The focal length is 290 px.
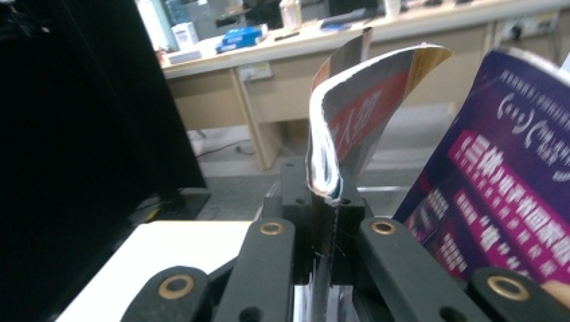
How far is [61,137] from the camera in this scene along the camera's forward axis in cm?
117.8

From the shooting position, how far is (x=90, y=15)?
1.137 meters

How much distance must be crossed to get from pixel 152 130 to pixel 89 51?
40.4 cm

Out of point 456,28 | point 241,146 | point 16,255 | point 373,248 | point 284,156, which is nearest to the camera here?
point 373,248

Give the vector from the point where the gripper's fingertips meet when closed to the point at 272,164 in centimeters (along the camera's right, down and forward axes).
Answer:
(-8.8, 1.0, 174.4)

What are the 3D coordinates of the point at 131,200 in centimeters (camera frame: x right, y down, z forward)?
(-79.8, 20.2, 151.1)

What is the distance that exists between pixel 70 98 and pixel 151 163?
428 mm

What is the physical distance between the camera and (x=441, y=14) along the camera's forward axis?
118.4cm

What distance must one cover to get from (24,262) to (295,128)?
1517 mm

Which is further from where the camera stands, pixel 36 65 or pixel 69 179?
pixel 69 179

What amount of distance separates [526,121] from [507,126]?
1.4 cm

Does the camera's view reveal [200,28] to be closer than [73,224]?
No

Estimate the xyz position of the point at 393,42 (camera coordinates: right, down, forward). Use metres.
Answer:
(0.479, -0.529, 1.284)

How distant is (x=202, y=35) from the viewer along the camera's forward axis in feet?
14.728

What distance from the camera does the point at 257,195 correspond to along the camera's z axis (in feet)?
5.331

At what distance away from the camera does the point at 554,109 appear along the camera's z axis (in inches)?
5.82

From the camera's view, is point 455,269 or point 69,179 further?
point 69,179

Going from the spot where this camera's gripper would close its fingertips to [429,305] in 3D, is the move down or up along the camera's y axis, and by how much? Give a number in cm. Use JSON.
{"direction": "down", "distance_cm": 1.8}

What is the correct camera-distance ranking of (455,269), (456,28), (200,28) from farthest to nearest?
1. (200,28)
2. (456,28)
3. (455,269)

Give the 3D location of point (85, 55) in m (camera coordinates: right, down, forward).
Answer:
(-0.817, -0.436, 1.188)

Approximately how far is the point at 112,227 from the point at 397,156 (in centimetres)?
153.5

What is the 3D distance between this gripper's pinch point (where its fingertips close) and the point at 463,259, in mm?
130

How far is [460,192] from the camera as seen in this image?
0.666 ft

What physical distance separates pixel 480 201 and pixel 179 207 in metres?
1.597

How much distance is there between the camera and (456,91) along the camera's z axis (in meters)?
1.351

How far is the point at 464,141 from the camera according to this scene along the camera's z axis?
215 mm

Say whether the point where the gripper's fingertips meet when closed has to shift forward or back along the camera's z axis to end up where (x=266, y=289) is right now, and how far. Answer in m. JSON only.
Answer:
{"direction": "back", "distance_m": 0.061}
